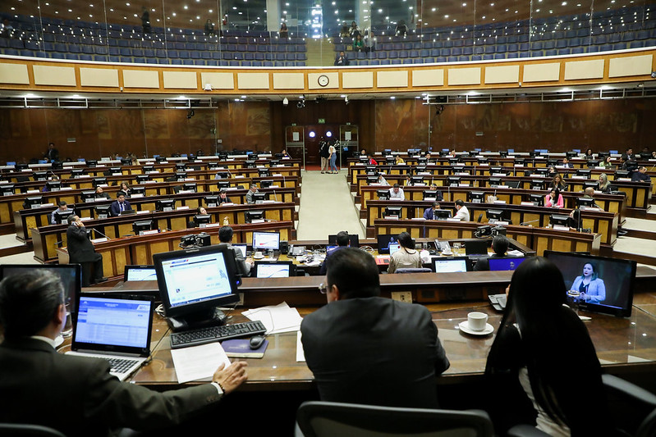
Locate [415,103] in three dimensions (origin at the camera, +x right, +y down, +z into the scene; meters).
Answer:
(3.80, -4.97, 19.72)

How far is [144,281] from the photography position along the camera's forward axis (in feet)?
9.61

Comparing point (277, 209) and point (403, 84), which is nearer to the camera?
point (277, 209)

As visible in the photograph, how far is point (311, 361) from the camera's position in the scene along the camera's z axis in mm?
1584

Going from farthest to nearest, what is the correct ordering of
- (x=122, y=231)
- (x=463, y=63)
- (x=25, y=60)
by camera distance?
1. (x=463, y=63)
2. (x=25, y=60)
3. (x=122, y=231)

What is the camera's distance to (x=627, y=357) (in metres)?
2.05

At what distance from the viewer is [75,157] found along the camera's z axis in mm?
17828

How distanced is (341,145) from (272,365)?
18.8m

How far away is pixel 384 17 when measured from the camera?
1636 cm

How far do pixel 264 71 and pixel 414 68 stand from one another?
515 centimetres

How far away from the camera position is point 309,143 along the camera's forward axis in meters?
20.6

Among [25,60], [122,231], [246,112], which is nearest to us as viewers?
[122,231]

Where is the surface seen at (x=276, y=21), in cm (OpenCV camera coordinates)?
(-184, -700, 1620)

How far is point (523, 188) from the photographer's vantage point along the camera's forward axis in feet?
39.3

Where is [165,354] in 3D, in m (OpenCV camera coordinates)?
(-0.77, 0.65, 2.17)

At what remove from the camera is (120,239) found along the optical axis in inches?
287

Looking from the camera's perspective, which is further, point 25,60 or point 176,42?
point 176,42

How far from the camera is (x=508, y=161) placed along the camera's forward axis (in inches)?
604

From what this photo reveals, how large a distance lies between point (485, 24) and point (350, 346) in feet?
55.5

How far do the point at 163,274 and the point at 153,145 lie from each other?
18.1 metres

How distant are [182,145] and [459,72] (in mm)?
11402

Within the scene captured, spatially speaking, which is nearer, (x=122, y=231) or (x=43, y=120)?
(x=122, y=231)

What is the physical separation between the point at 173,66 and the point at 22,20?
14.0ft
